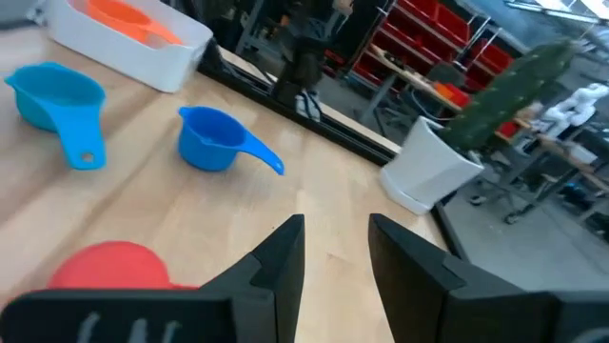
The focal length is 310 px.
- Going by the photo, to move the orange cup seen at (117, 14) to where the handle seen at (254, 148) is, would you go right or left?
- right
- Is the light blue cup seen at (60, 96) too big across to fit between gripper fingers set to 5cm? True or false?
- true
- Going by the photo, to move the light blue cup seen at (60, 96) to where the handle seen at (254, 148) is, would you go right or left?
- right
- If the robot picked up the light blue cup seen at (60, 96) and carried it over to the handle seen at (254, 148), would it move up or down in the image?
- down
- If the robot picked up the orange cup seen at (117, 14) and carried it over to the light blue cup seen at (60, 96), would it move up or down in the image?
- down
